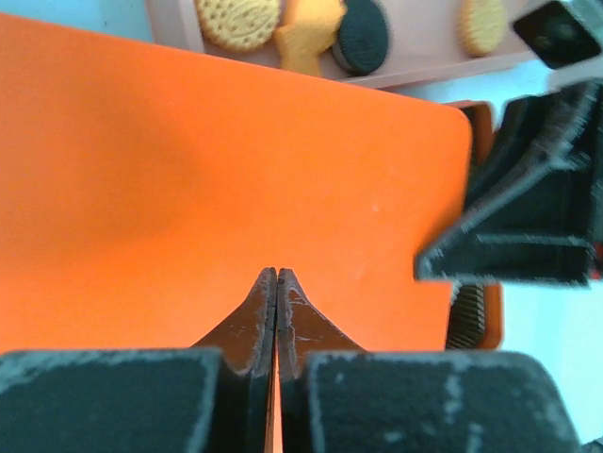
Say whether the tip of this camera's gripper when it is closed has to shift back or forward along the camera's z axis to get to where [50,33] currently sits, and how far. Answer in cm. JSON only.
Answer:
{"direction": "back", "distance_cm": 2.1}

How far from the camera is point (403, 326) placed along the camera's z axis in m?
0.218

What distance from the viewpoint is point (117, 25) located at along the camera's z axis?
7.95 inches

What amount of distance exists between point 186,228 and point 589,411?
0.708 m

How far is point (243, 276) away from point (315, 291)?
1.44 inches

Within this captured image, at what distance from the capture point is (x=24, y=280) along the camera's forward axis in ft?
0.450

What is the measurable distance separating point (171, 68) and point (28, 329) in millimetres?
108

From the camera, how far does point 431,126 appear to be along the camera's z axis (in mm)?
203

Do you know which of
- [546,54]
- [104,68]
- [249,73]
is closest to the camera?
[104,68]

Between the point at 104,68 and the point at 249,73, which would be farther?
the point at 249,73

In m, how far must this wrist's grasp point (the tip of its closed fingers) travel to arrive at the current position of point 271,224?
0.033

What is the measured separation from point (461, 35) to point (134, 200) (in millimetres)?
287

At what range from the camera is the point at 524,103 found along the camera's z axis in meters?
0.236

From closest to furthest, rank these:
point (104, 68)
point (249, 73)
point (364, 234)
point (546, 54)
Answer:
point (104, 68) < point (249, 73) < point (364, 234) < point (546, 54)

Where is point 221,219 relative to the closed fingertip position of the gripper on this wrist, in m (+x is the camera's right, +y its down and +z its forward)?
(-0.024, -0.021, 0.017)

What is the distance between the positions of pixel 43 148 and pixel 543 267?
229 mm

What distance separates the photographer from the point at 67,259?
142 millimetres

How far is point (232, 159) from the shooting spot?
163mm

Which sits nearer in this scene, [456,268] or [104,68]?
[104,68]

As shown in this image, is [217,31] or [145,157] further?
[217,31]

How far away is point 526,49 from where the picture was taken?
0.361 metres

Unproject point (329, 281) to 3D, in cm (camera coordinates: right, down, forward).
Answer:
(1.3, 2.6, 19.3)

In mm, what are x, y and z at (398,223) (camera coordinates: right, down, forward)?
(48, -2, 204)

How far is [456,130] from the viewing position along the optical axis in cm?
21.0

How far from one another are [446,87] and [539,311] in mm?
305

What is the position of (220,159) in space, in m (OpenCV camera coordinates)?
(-0.033, -0.027, 0.161)

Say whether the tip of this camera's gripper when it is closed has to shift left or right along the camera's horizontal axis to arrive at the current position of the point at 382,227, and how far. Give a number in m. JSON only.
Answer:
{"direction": "right", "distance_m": 0.048}
